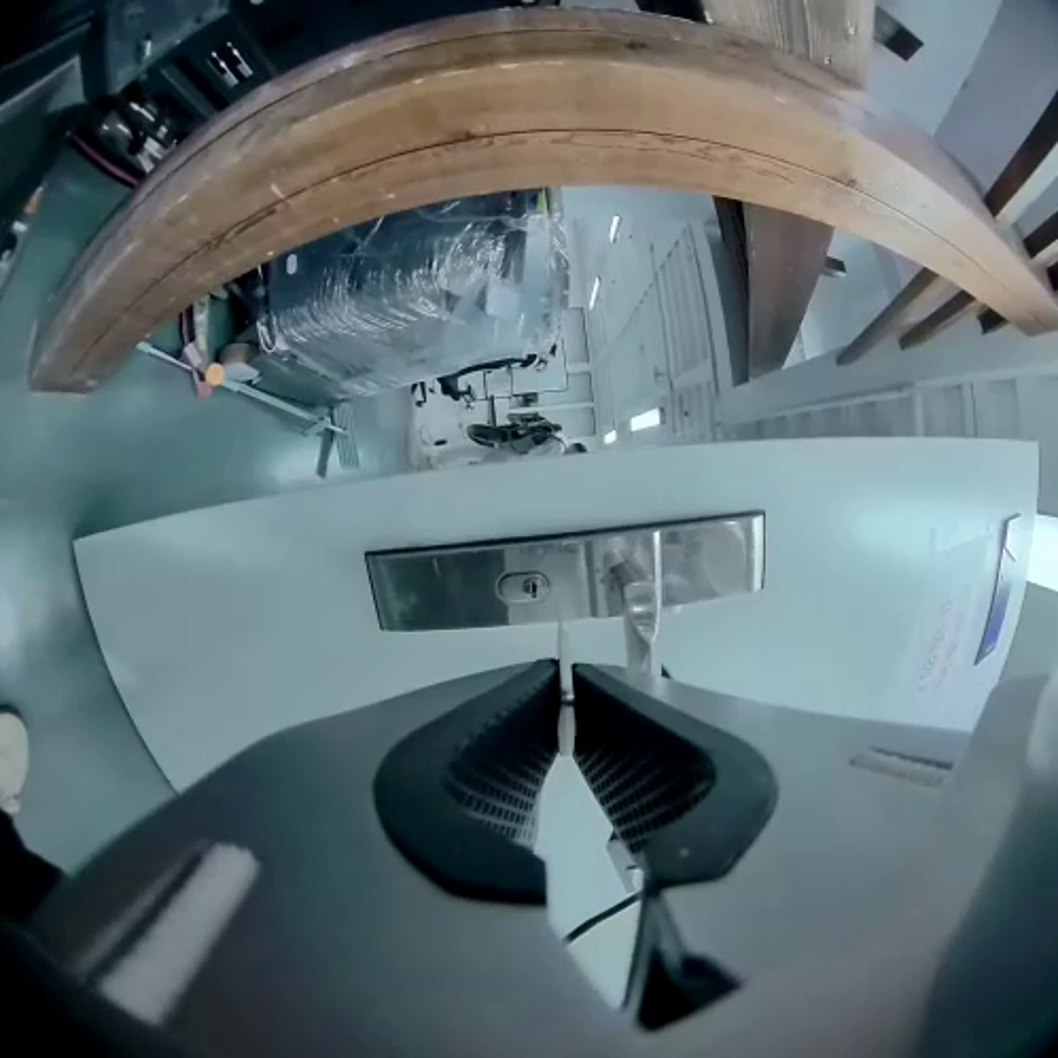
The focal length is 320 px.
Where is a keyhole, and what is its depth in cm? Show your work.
Position in the image: (522, 586)
Edge pixels: (495, 587), (550, 587)
Size in the image = 550 - 495 = 55 px
Actual size ≈ 4.1 cm
Depth = focal length · actual size / size in the image = 320 · 4.1 / 55 = 23.9 cm
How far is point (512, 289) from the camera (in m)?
0.651
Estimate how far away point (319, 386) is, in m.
0.875
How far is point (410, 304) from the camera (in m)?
0.630
